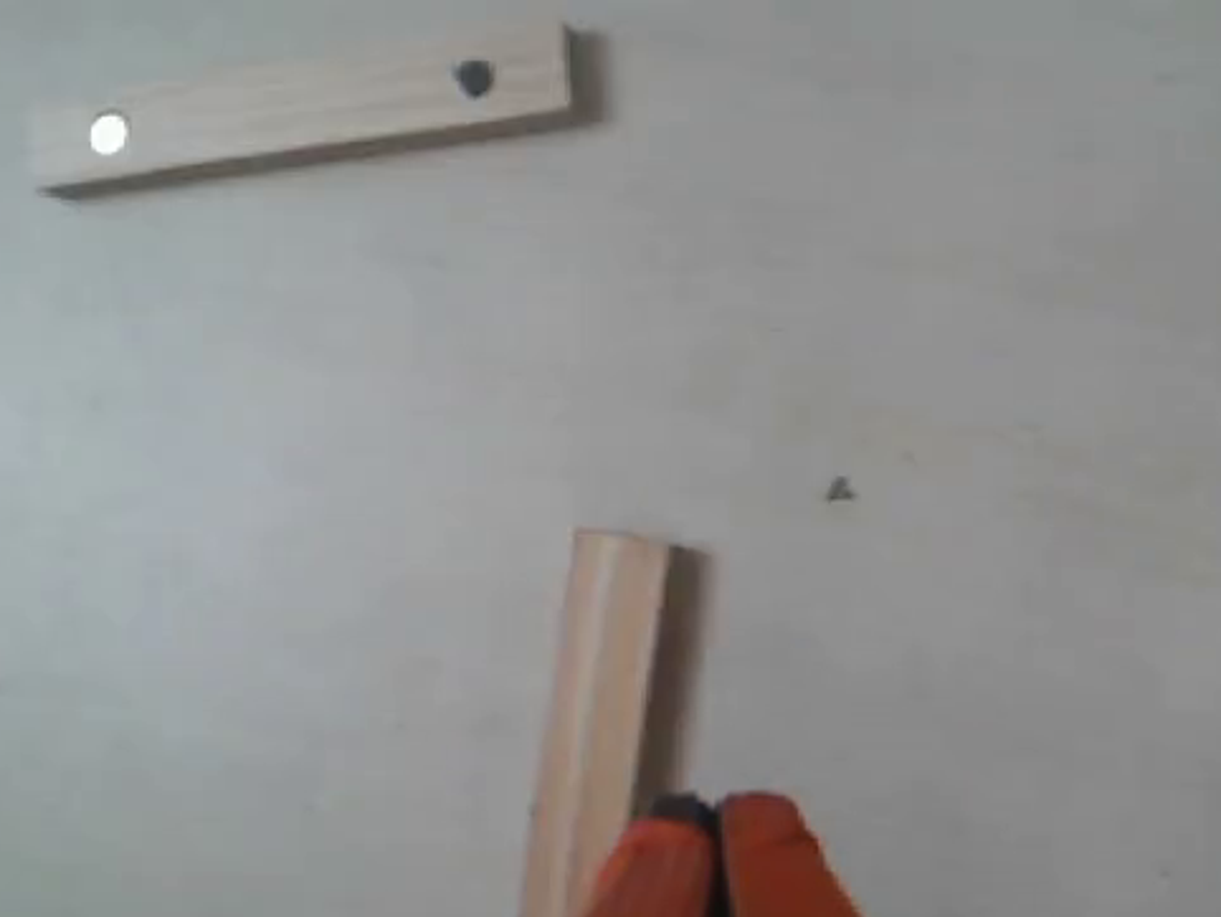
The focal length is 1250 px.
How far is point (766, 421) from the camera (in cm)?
22.2
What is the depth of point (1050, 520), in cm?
21.2
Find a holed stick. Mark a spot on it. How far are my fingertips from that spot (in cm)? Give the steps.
Where the fingertips would meet: pixel (720, 888), depth ~ 12.0 cm
Holed stick: pixel (302, 112), depth ~ 24.0 cm
Forward = object depth - fingertip depth = 24.0 - 12.0 = 12.0 cm
Right of the fingertips ~ -8.0 cm
Down from the fingertips ~ -11.7 cm
Straight-line distance = sqrt(forward**2 + right**2 + down**2) = sqrt(12.0**2 + (-8.0)**2 + (-11.7)**2) = 18.6 cm
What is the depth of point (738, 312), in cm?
22.4
